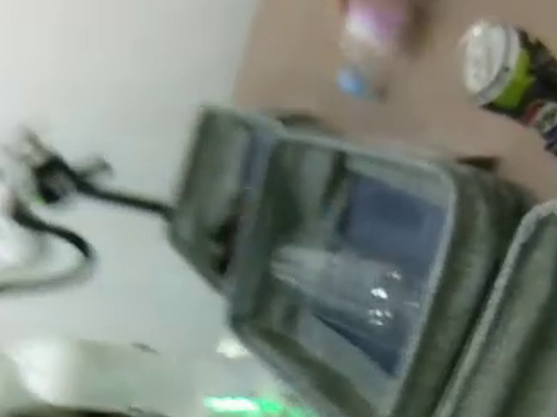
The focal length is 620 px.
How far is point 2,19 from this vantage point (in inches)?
49.73

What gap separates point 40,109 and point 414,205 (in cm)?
108.3

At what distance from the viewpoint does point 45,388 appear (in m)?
0.817

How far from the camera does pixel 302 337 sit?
658 mm

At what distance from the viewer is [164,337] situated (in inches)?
66.47

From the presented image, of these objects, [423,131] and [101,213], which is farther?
[101,213]

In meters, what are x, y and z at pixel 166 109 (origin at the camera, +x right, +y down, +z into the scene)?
(-0.266, -0.242, 1.470)

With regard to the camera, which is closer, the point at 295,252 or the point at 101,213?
the point at 295,252

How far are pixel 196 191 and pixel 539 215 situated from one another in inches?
26.69

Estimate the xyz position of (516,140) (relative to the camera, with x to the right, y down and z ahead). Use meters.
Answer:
(0.199, -0.060, 0.490)

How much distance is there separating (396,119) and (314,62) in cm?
22.5

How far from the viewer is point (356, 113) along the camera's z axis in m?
0.716

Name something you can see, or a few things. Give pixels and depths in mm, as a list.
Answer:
- dark can (542, 94): 367 mm

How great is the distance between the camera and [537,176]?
462 mm

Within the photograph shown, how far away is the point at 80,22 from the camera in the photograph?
1.323m

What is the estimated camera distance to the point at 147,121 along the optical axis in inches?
57.84

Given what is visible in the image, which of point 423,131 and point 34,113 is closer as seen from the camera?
point 423,131

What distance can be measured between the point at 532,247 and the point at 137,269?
1320mm
